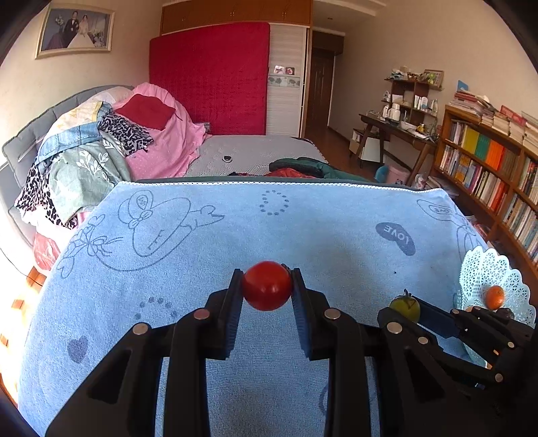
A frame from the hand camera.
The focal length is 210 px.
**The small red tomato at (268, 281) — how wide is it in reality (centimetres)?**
Maybe 2.8 centimetres.

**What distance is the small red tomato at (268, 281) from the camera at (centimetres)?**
The camera is 10.6 centimetres from the small red tomato at (268, 281).

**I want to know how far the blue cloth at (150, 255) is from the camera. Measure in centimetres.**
Around 22.3 centimetres.

